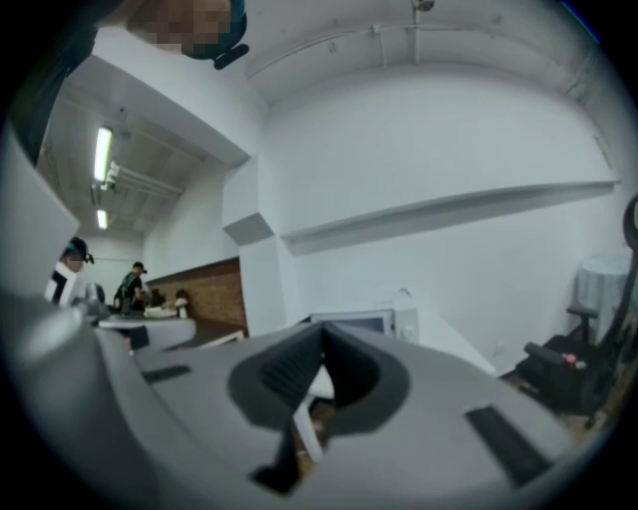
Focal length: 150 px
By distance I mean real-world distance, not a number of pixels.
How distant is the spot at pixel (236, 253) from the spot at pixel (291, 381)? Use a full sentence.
Taking depth into account, the spot at pixel (291, 381) and the spot at pixel (236, 253) are 1.429 m apart.
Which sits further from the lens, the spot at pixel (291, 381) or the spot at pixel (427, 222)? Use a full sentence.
Of the spot at pixel (427, 222) and the spot at pixel (291, 381), the more distant from the viewpoint is the spot at pixel (427, 222).
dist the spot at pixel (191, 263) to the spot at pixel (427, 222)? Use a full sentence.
A string stretched from the spot at pixel (191, 263) to the spot at pixel (427, 222) would measure 2.528 m.
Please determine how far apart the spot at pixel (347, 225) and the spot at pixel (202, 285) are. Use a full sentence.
The 3D distance between the spot at pixel (347, 225) and the spot at pixel (202, 285) comes to 2.012 m.
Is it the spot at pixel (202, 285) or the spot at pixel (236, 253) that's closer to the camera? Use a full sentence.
The spot at pixel (202, 285) and the spot at pixel (236, 253) differ in depth, and the closer of them is the spot at pixel (236, 253).
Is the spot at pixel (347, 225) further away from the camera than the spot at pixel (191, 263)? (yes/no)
no
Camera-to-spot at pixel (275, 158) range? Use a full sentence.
The camera sees the spot at pixel (275, 158) at a depth of 1.154 m.
